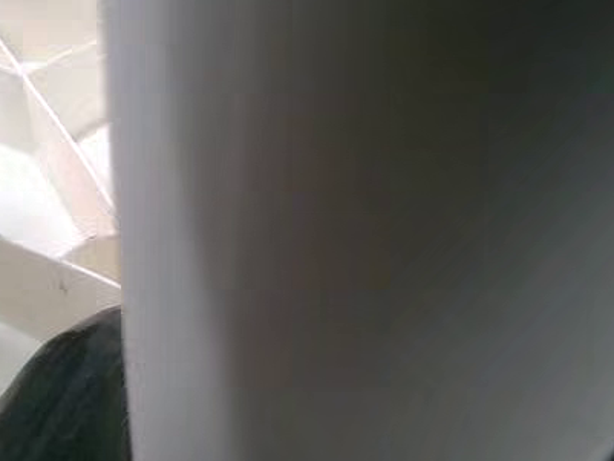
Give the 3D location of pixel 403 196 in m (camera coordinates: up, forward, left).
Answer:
(0.003, 0.064, -0.010)

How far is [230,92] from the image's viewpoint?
6.8 centimetres

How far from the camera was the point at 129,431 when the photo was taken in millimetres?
70

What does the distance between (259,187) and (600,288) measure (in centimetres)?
4.0

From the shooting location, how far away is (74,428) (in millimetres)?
62

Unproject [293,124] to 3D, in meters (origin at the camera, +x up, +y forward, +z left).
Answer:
(0.011, 0.065, 0.001)

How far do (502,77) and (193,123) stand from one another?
35 mm

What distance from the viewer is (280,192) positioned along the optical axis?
0.221 ft

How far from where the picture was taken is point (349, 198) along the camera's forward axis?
6.5cm

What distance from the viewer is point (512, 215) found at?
2.55 inches

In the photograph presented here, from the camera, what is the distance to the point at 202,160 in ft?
0.244

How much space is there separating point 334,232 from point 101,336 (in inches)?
1.25

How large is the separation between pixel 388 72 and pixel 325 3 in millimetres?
12

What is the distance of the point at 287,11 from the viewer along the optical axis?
0.171ft

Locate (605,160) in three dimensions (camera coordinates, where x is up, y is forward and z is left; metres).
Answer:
(0.007, 0.064, -0.031)

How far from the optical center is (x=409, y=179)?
63mm

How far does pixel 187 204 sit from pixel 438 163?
0.032 m
